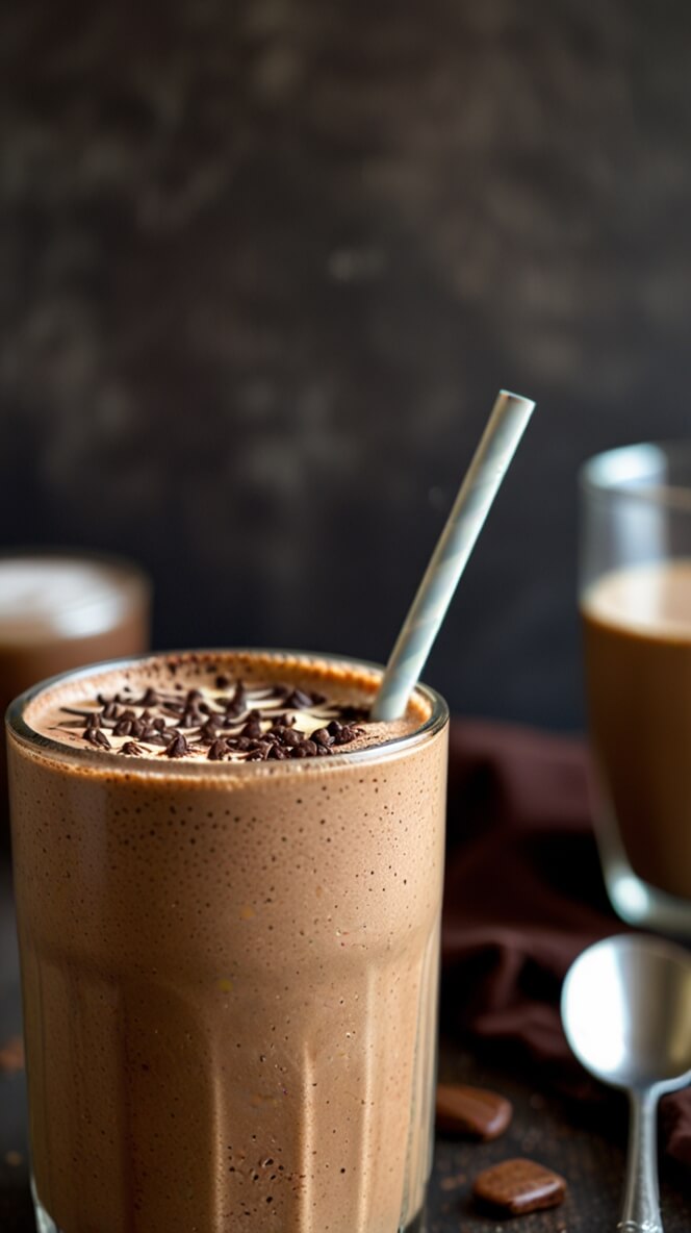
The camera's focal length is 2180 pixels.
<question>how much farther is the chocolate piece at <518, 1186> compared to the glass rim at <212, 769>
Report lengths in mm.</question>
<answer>By about 59 mm.</answer>
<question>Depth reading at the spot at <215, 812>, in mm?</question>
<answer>It's about 392 mm away.</answer>
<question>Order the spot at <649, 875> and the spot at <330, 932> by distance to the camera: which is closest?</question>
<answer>The spot at <330, 932>, by the look of it.</answer>
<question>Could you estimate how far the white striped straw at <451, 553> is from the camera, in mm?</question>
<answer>The camera is 418 mm from the white striped straw at <451, 553>.</answer>
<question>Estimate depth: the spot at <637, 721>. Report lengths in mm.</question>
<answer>Its depth is about 575 mm.</answer>
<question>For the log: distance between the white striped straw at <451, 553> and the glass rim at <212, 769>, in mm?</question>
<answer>65 mm</answer>
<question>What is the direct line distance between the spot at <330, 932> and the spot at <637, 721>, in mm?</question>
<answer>roughly 193 mm</answer>
